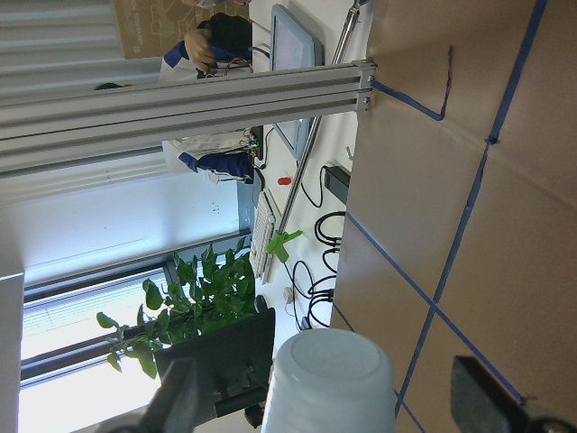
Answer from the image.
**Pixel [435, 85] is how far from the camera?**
About 489 millimetres.

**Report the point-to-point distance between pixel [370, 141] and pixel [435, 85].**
About 159 millimetres.

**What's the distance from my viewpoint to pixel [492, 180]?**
About 446 millimetres.

